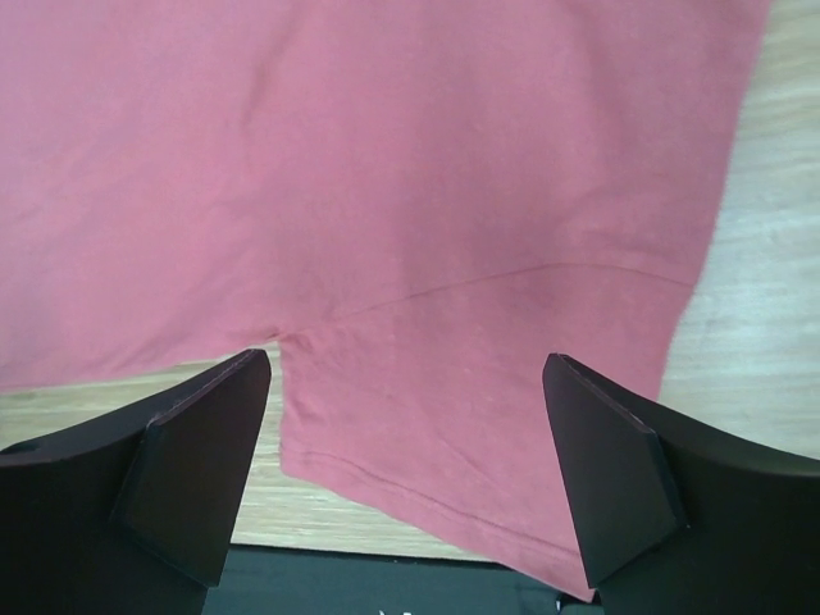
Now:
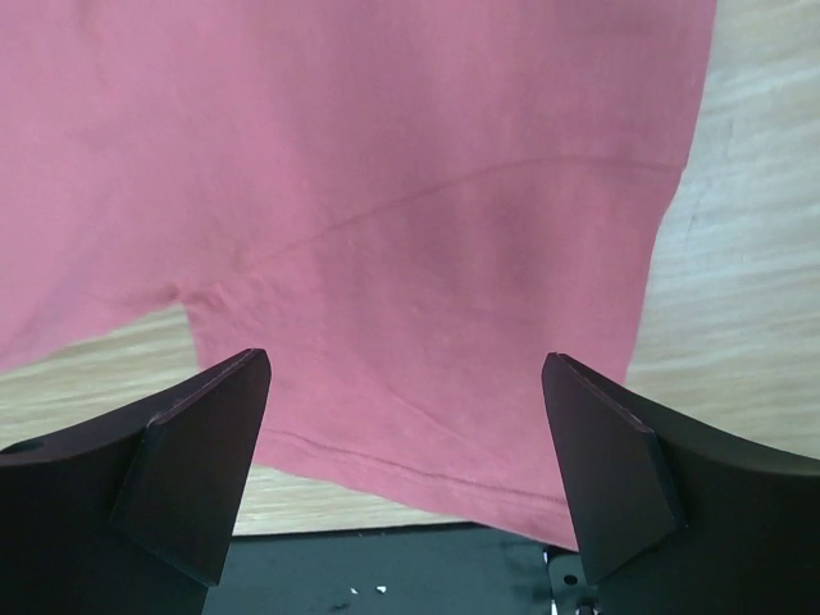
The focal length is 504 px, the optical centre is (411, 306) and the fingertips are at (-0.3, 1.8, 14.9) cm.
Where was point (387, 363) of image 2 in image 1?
[439, 412]
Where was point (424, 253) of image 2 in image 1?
[480, 325]
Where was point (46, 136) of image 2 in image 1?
[198, 201]
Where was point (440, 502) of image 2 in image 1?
[470, 540]
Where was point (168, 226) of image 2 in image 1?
[280, 280]
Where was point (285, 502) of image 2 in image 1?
[334, 523]
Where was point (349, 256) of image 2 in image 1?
[419, 321]
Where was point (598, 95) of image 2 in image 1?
[631, 220]
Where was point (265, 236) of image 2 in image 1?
[355, 297]
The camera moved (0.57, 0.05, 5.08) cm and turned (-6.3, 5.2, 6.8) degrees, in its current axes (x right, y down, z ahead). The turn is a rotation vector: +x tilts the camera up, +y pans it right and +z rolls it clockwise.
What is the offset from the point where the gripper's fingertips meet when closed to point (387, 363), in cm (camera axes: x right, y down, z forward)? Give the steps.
Match in image 1: (439, 412)
Lens distortion: small
Without the rotation = (439, 412) rotated by (6.3, -5.2, -6.8) degrees = (402, 354)
Parallax in x = 402 - 387 = 15 px
Pixels from centre = 402 - 411 = -9 px
Depth = (focal length × move right - pixels from centre × move ahead) / parallax = (504 × 0.57 - (-9) × 5.08) / 15 = (287.28 - (-45.72)) / 15 = 333 / 15 = 22.2 cm
Right of the camera = (x - centre x) × depth / focal length = (387 - 411) × 22.2 / 504 = -1.1 cm
Down from the camera = (y - centre y) × depth / focal length = (363 - 306) × 22.2 / 504 = 2.5 cm
From the fingertips = (right, down, depth) - fingertips = (-1.1, 2.5, 22.2) - (-0.3, 1.8, 14.9) = (-0.8, 0.7, 7.3) cm
Between the fingers? no
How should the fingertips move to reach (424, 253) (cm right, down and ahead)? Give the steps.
Match in image 1: (480, 325)
Lens distortion: small
Without the rotation = (480, 325) rotated by (6.3, -5.2, -6.8) degrees = (432, 264)
Parallax in y = 264 - 253 = 11 px
Pixels from centre = 264 - 306 = -42 px
Depth = (focal length × move down - pixels from centre × move ahead) / parallax = (504 × 0.05 - (-42) × 5.08) / 11 = (25.2 - (-213.36)) / 11 = 238.56 / 11 = 21.7 cm
Right of the camera = (x - centre x) × depth / focal length = (424 - 411) × 21.7 / 504 = 0.6 cm
Down from the camera = (y - centre y) × depth / focal length = (253 - 306) × 21.7 / 504 = -2.3 cm
From the fingertips = (right, down, depth) - fingertips = (0.6, -2.3, 21.7) - (-0.3, 1.8, 14.9) = (0.9, -4.1, 6.8) cm
Between the fingers? no
